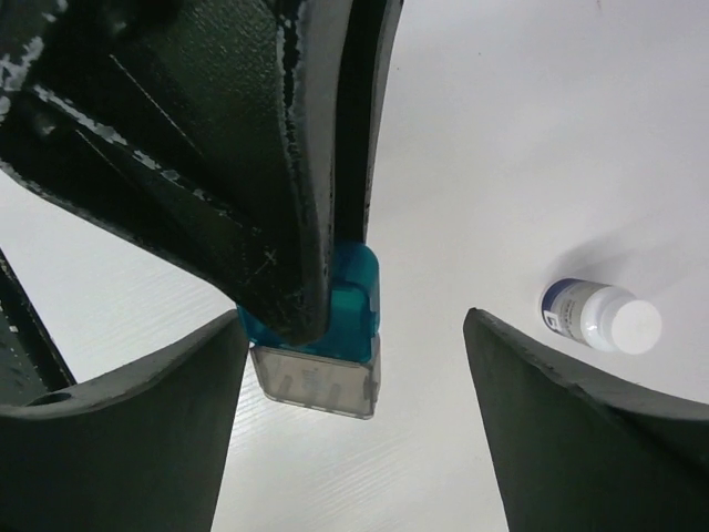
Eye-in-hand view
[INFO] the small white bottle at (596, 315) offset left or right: right: 17.2 cm
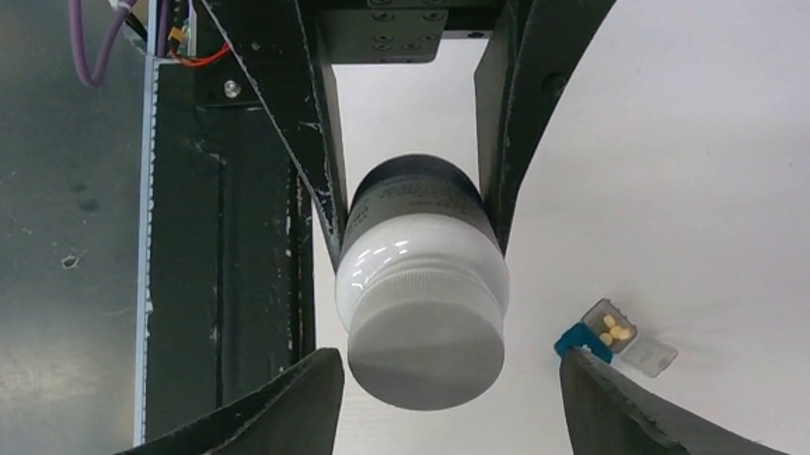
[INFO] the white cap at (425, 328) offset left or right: left: 0.6 cm
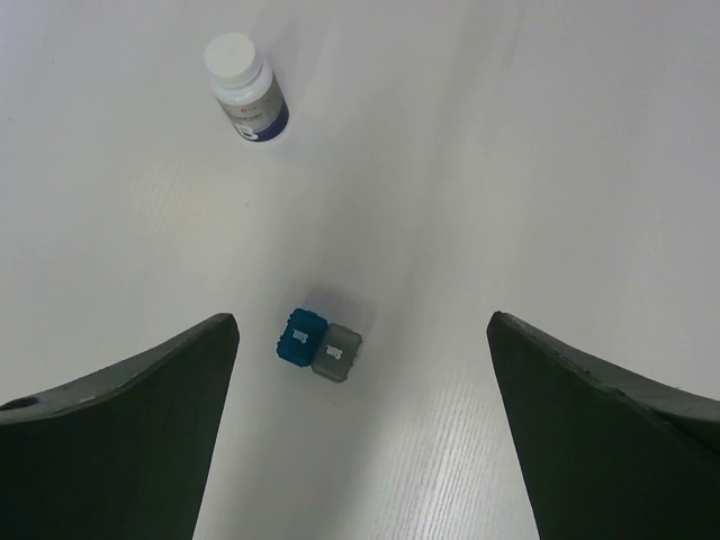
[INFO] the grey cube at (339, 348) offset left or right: left: 1.7 cm
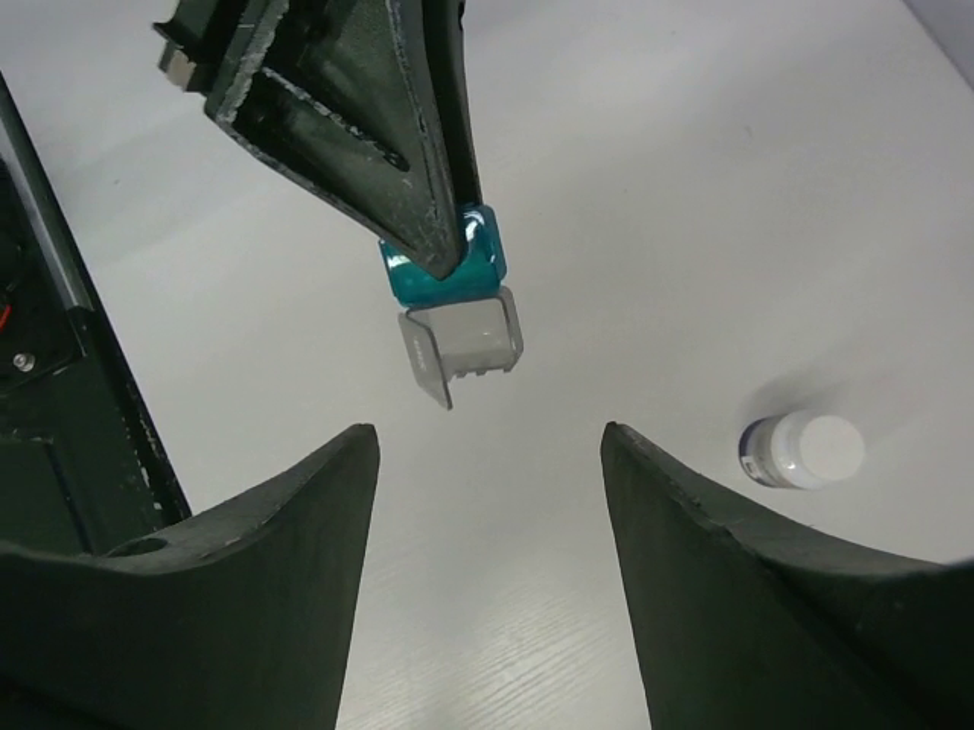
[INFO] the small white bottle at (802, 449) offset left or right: right: 18.3 cm
